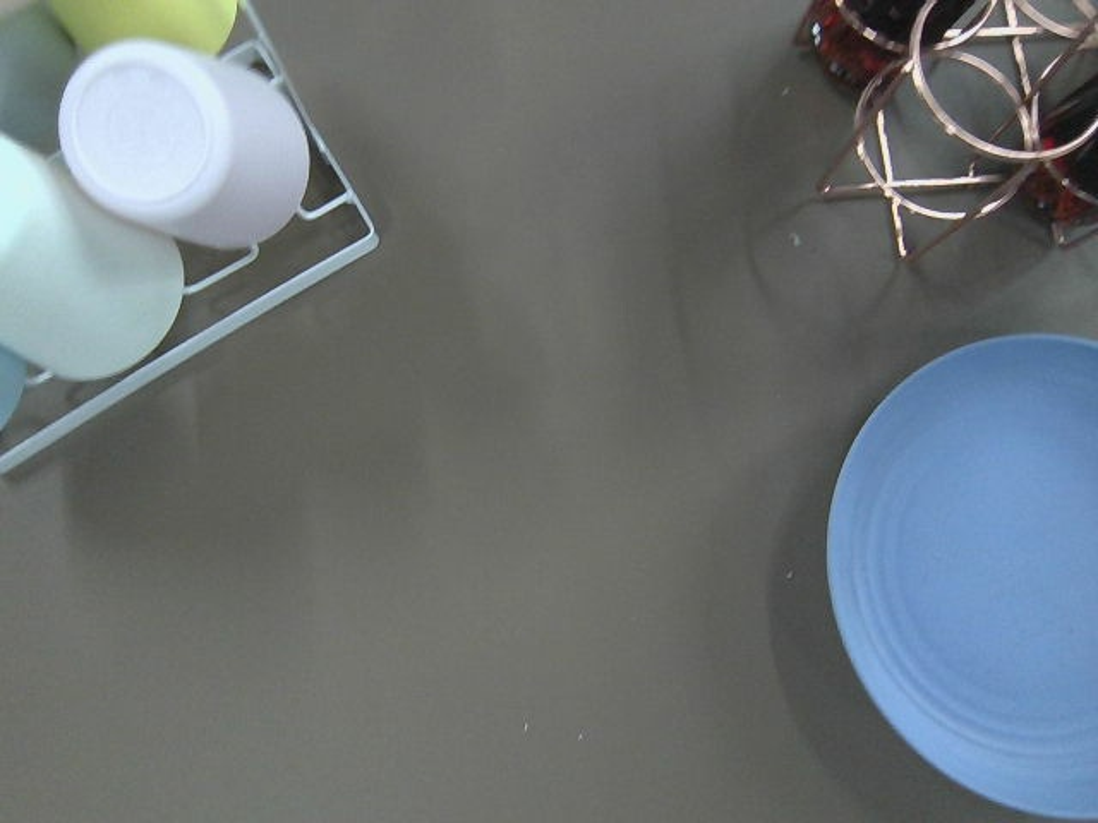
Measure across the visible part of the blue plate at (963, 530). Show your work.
Actual size: about 19.9 cm
Edges: (963, 348), (963, 784)
Apparent size = 784 - 348 = 436 px
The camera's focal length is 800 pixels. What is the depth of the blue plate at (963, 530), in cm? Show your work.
Distance from the camera = focal length * actual size / apparent size = 800 * 19.9 / 436 = 36.5 cm
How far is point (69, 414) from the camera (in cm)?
41.3
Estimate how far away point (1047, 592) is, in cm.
39.2
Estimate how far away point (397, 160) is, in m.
0.448
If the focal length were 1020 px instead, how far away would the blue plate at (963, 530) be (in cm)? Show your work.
Distance from the camera = focal length * actual size / apparent size = 1020 * 19.9 / 436 = 46.6 cm
